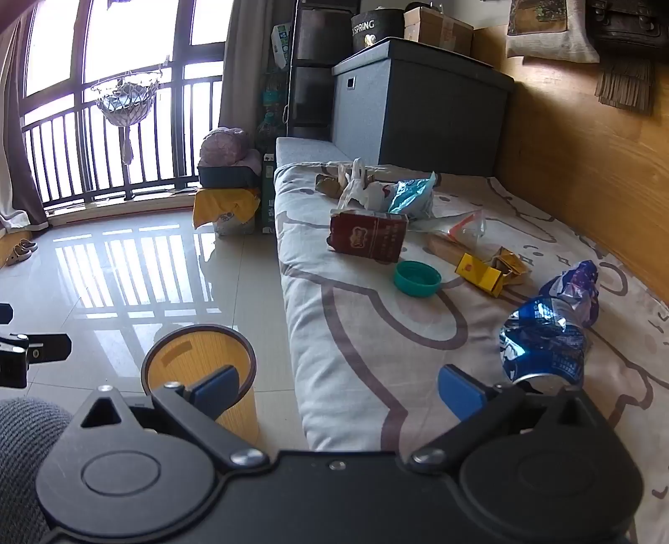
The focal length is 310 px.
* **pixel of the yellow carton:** x=481, y=274
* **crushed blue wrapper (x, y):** x=542, y=338
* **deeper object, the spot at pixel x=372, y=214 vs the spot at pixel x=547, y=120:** the spot at pixel x=547, y=120
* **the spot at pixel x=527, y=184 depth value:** 65.8 cm
